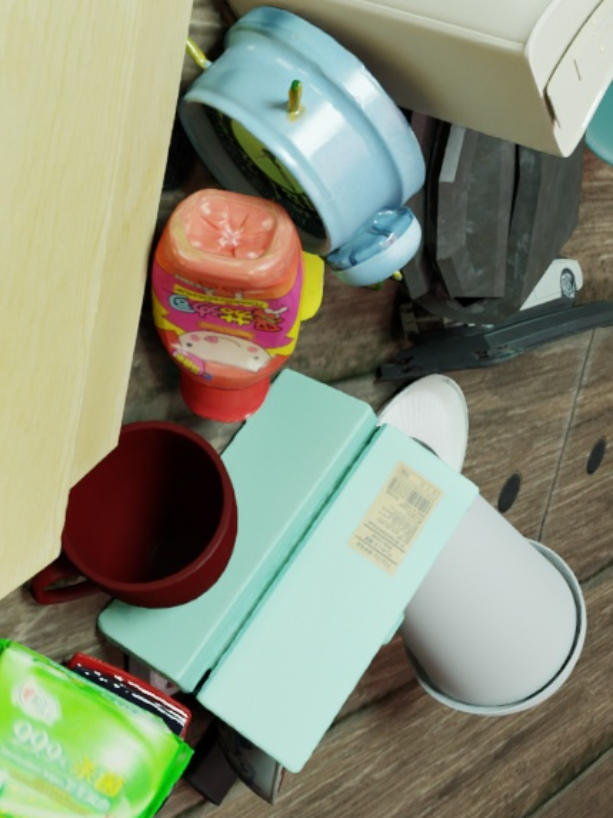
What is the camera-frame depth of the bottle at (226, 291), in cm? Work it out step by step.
Edge pixels: (236, 192), (236, 423)
True size parallel to the image plane ≈ 11.3 cm
Size in the image = 423 − 192 = 231 px
Focal length ≈ 1310 px
Distance from the camera = focal length × true size / size in the image = 1310 × 11.3 / 231 = 64.1 cm
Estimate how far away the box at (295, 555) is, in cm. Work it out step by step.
Edge pixels: (401, 430), (200, 705)
True size parallel to the image plane ≈ 18.5 cm
Size in the image = √((401 − 200)² + (705 − 430)²) = 341 px
Distance from the camera = focal length × true size / size in the image = 1310 × 18.5 / 341 = 71.1 cm
